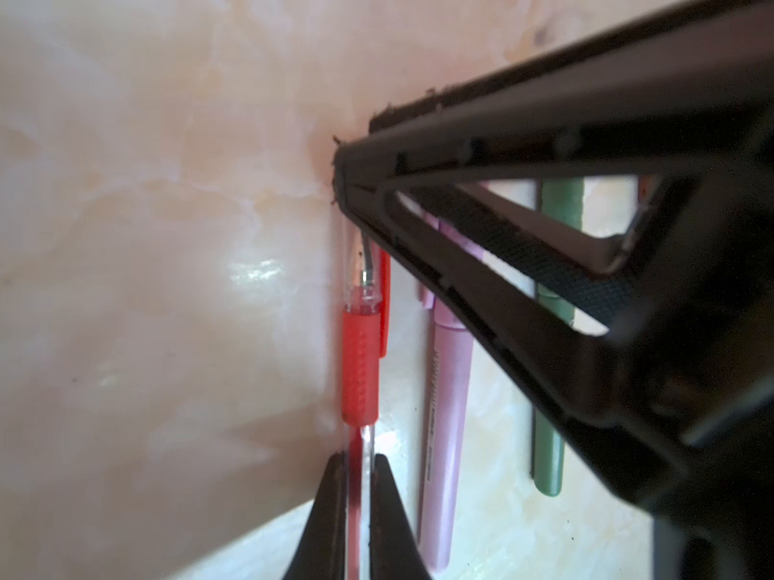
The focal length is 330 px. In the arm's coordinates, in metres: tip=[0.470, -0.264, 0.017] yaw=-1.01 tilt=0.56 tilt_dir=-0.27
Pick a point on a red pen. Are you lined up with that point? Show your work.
Red pen: pixel (367, 260)
Going straight down, the gripper lands at: (350, 467)
Error right in the picture ≈ 0.005 m
Error up in the picture ≈ 0.056 m
Picture right, in the arm's axes = (cos(yaw), sin(yaw)) = (cos(-1.01), sin(-1.01)) = (0.532, -0.847)
Picture up, in the arm's axes = (-sin(yaw), cos(yaw)) = (0.847, 0.532)
Move = error right · picture right + error up · picture up = 0.005 · (0.532, -0.847) + 0.056 · (0.847, 0.532) = (0.050, 0.026) m
Goal = tip + move = (0.470, -0.264) + (0.050, 0.026) = (0.520, -0.238) m
Length of the move = √(0.050² + 0.026²) = 0.056 m
Lined up (within 0.02 m)? 0.056 ≥ 0.02, so no
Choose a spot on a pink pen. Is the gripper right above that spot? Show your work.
Pink pen: pixel (451, 335)
Going straight down, the gripper lands at: (350, 467)
Error right in the picture ≈ 0.030 m
Error up in the picture ≈ 0.035 m
Picture right, in the arm's axes = (cos(yaw), sin(yaw)) = (cos(-1.01), sin(-1.01)) = (0.532, -0.847)
Picture up, in the arm's axes = (-sin(yaw), cos(yaw)) = (0.847, 0.532)
Move = error right · picture right + error up · picture up = 0.030 · (0.532, -0.847) + 0.035 · (0.847, 0.532) = (0.046, -0.007) m
Goal = tip + move = (0.470, -0.264) + (0.046, -0.007) = (0.516, -0.271) m
Length of the move = √(0.046² + (-0.007)²) = 0.047 m
Lined up (within 0.02 m)? 0.047 ≥ 0.02, so no
